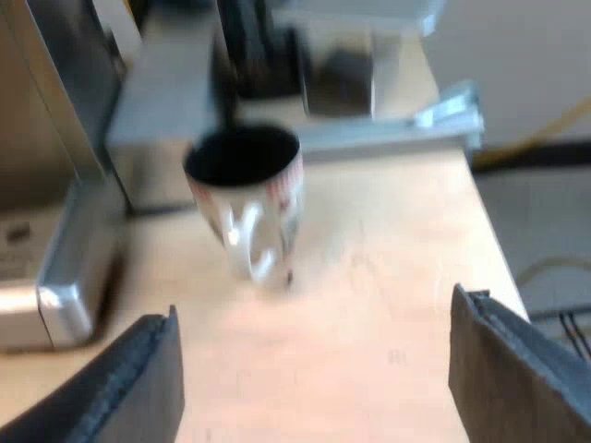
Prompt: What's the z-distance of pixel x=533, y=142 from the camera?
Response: 1.519m

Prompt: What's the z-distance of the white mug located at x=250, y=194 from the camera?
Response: 0.359m

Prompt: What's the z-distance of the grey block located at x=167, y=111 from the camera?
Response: 0.484m

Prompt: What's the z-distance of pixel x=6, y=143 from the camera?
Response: 0.426m

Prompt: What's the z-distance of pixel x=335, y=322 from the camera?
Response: 0.397m

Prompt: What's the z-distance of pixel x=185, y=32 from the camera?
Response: 0.599m

